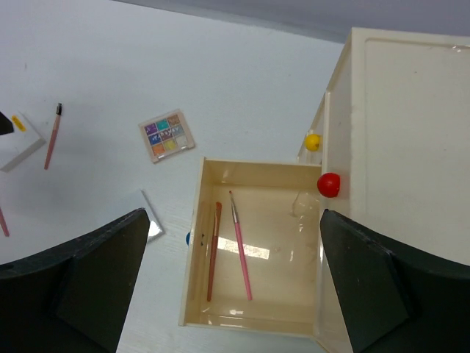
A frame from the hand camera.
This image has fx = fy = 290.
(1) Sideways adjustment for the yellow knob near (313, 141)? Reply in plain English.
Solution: Around 86 millimeters right.
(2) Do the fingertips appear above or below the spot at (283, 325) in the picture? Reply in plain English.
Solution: The fingertips appear above the spot at (283, 325) in the picture.
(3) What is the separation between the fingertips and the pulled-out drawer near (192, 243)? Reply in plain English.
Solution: Estimated at 114 millimeters.
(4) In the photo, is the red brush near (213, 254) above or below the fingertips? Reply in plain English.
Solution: In the photo, the red brush near (213, 254) is below the fingertips.
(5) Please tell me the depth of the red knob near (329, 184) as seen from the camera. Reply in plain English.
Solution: 214 millimeters or so.
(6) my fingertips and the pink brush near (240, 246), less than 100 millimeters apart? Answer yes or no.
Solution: no
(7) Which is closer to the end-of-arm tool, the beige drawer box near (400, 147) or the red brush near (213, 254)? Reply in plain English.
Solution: Pretty sure it's the beige drawer box.
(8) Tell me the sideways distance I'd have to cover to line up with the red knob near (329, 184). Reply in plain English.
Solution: 71 millimeters right, more or less.
